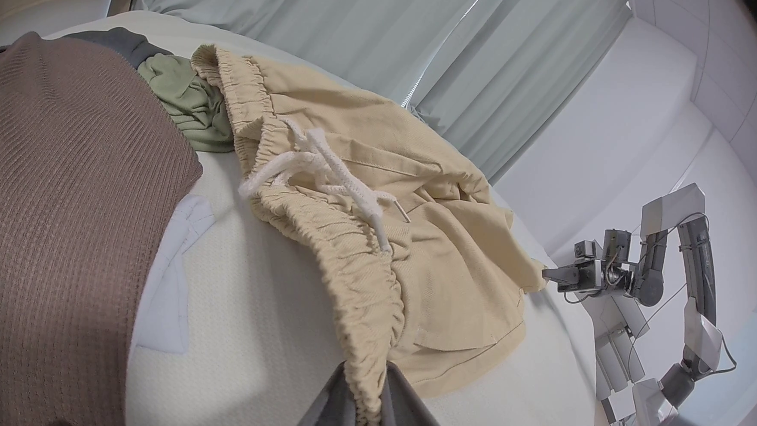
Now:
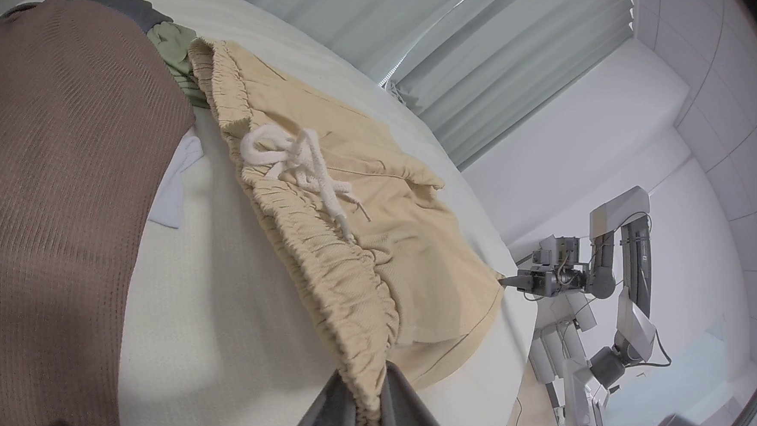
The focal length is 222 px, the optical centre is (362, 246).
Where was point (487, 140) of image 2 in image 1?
[513, 150]
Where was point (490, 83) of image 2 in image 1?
[509, 92]
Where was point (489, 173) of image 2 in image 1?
[520, 184]
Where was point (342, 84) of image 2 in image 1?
hidden
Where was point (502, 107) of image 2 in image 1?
[523, 114]
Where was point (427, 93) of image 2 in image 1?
[448, 112]
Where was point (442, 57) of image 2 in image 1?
[458, 73]
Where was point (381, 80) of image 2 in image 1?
[401, 102]
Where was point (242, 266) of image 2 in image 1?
[294, 399]
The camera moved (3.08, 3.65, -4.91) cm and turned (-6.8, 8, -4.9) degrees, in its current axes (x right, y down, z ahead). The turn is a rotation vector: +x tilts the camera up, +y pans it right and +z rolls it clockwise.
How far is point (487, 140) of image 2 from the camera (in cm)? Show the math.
Match in image 1: (513, 150)
Lens distortion: too large to triangulate
Depth by eye ≈ 181.7 cm
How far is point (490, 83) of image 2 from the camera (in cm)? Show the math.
Match in image 1: (509, 92)
Lens distortion: too large to triangulate
Depth by eye ≈ 128.1 cm
